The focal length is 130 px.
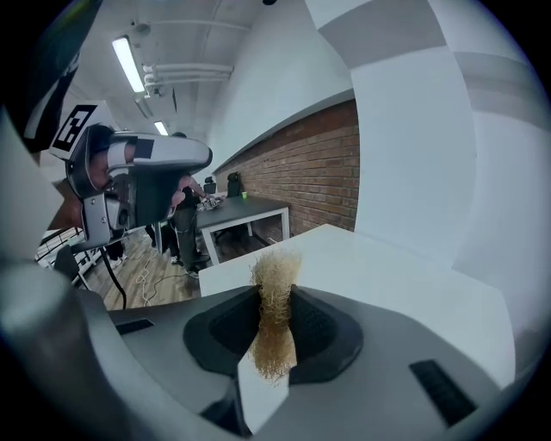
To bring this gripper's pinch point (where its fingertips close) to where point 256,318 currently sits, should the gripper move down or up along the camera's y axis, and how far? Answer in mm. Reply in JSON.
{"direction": "down", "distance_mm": 31}

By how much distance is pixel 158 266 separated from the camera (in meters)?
1.501

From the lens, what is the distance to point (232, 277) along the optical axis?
1.075 ft

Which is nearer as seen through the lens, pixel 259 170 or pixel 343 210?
pixel 343 210

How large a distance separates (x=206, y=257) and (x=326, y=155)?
1.717 m

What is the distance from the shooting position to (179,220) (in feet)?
3.680

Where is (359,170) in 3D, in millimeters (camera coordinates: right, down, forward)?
(444, -262, 594)

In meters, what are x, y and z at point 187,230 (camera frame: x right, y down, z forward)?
(-0.896, 0.102, 1.172)

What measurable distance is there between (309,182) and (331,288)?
2.602ft

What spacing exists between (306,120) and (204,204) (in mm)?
1251

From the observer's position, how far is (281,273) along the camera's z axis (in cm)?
10.4

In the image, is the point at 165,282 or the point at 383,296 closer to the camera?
the point at 383,296

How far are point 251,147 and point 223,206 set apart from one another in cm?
86.5

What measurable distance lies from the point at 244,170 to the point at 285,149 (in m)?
1.116

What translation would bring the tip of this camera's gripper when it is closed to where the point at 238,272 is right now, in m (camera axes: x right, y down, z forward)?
(-0.097, 0.096, 0.242)

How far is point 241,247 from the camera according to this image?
198.2 centimetres

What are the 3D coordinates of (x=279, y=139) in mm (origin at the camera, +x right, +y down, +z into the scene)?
(36, -734, 1076)

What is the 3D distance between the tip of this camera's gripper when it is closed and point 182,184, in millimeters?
141

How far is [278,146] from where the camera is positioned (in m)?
1.115

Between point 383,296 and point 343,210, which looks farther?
point 343,210

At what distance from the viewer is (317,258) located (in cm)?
38.3

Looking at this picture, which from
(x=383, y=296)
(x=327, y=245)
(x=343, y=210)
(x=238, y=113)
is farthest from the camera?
(x=238, y=113)

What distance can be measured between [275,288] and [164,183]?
155 mm

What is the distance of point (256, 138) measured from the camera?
1.152m

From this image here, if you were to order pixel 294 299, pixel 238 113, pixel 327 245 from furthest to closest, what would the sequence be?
pixel 238 113, pixel 327 245, pixel 294 299

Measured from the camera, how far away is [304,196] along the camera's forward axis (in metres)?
1.007

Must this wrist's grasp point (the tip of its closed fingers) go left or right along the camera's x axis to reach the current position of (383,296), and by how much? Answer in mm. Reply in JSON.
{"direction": "right", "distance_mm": 251}
